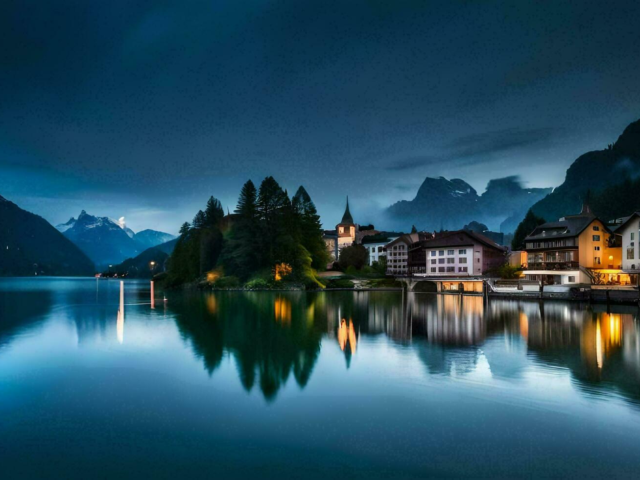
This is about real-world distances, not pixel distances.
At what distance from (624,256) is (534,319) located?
3910 centimetres

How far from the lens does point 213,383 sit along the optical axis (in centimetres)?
1702

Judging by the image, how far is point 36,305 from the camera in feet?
190

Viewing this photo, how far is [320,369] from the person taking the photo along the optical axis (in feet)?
63.4

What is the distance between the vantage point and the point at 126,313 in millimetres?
46040

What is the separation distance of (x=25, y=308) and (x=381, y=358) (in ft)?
162

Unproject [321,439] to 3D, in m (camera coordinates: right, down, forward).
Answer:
(0.04, 5.13, 11.23)

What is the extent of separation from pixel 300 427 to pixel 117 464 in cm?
456

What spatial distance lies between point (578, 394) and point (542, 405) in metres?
2.21

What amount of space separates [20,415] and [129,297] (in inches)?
2623

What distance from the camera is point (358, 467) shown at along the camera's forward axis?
31.3ft

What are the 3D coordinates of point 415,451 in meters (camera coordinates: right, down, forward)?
(2.29, 5.06, 10.39)

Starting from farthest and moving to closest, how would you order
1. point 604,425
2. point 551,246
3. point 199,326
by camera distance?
point 551,246
point 199,326
point 604,425

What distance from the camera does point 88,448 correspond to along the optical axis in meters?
10.9

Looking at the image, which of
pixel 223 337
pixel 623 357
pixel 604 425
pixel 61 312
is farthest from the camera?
pixel 61 312

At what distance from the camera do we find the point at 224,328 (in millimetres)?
33382

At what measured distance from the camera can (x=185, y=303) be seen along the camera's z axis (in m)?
60.0

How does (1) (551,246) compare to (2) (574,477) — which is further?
(1) (551,246)

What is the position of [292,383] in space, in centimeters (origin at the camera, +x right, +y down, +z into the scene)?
(-107, 553, 1684)

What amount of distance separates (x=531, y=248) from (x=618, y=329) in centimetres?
4555

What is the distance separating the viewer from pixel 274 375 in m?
18.0

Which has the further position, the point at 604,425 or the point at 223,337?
the point at 223,337

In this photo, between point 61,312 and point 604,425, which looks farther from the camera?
point 61,312
